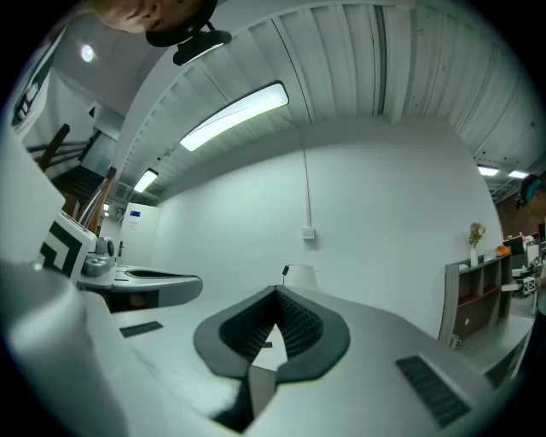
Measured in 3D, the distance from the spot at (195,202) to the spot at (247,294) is 1.47 metres.
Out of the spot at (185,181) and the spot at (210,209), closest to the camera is the spot at (210,209).
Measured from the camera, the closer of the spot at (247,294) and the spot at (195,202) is the spot at (247,294).
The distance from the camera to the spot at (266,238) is 1.09 metres.
